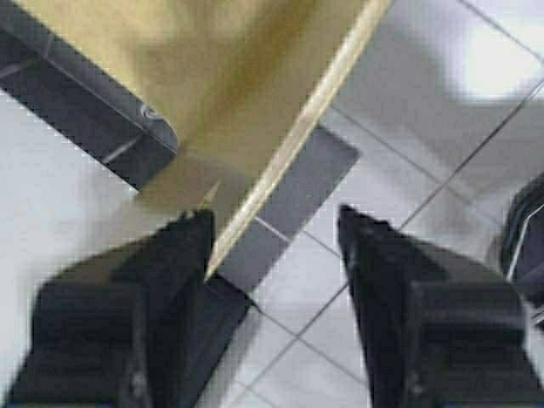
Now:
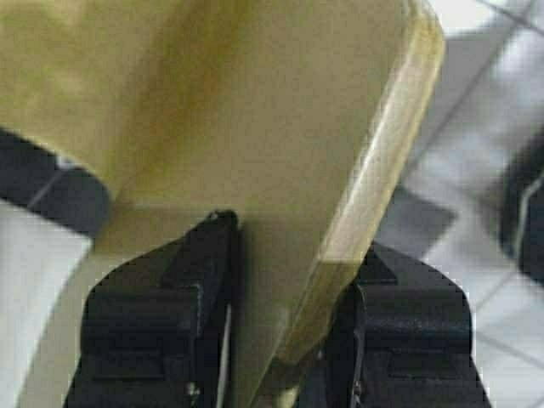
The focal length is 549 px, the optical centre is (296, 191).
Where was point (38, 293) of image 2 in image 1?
[14, 159]
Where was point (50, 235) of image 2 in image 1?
[38, 122]
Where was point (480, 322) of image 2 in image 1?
hidden
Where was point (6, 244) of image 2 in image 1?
out of view
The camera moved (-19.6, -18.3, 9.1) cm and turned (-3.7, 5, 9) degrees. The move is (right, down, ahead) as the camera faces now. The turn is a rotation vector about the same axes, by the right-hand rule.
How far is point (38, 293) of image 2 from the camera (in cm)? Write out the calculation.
In image 1: (14, 159)
Lens distortion: small
Without the rotation = (14, 159) rotated by (3.7, -5, -9) degrees = (-55, 172)
Parallax in y = 172 - 293 = -121 px
Pixels from centre = 172 - 191 = -19 px
Depth = (focal length * move down - pixels from centre * move ahead) / parallax = (549 * (-18.3) - (-19) * 9.1) / (-121) = (-10046.7 - (-172.9)) / (-121) = -9873.8 / (-121) = 81.6 cm
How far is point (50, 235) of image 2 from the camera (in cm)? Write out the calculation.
In image 1: (38, 122)
Lens distortion: small
Without the rotation = (38, 122) rotated by (3.7, -5, -9) degrees = (-37, 129)
Parallax in y = 129 - 235 = -106 px
Pixels from centre = 129 - 191 = -62 px
Depth = (focal length * move down - pixels from centre * move ahead) / parallax = (549 * (-18.3) - (-62) * 9.1) / (-106) = (-10046.7 - (-564.2)) / (-106) = -9482.5 / (-106) = 89.5 cm
